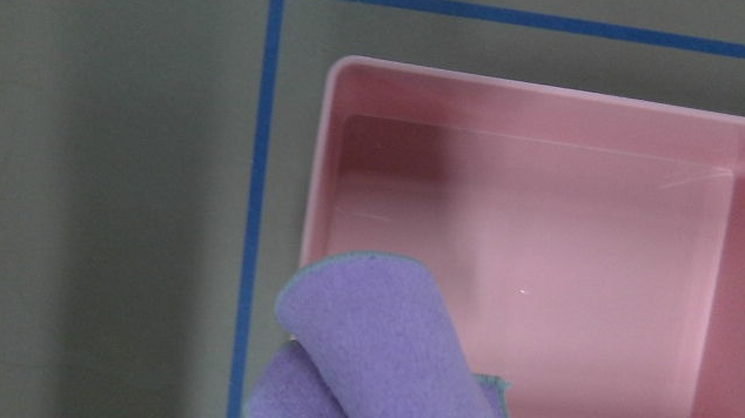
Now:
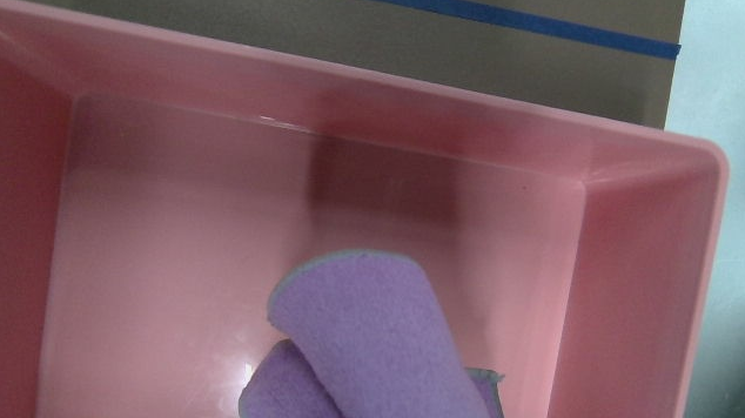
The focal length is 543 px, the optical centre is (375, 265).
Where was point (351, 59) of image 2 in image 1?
[547, 78]
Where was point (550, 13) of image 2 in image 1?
[704, 33]
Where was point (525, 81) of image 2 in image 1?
[684, 89]
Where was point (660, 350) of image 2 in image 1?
out of view
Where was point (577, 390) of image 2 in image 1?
[733, 335]
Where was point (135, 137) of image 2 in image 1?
[387, 147]
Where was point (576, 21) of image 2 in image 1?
[724, 38]
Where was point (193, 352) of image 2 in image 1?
hidden
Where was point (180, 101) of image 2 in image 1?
[422, 118]
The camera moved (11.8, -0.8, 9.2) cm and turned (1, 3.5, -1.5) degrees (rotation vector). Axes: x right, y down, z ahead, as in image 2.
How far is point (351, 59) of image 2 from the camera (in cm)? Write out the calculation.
Match in image 1: (547, 78)
Lens distortion: small
Corrected for the turn = (547, 78) rotated by (-1, -3.5, 1.5) degrees = (515, 96)
Parallax in x = 515 - 351 = 164 px
Pixels from centre = 515 - 375 = 140 px
Depth = (focal length · move right - pixels from centre · move ahead) / parallax = (543 · 11.8 - 140 · 9.2) / 164 = (6407.4 - 1288) / 164 = 5119.4 / 164 = 31.2 cm
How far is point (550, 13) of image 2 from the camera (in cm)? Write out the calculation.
Match in image 1: (704, 33)
Lens distortion: small
Corrected for the turn = (704, 33) rotated by (-1, -3.5, 1.5) degrees = (664, 60)
Parallax in x = 664 - 550 = 114 px
Pixels from centre = 664 - 375 = 289 px
Depth = (focal length · move right - pixels from centre · move ahead) / parallax = (543 · 11.8 - 289 · 9.2) / 114 = (6407.4 - 2658.8) / 114 = 3748.6 / 114 = 32.9 cm
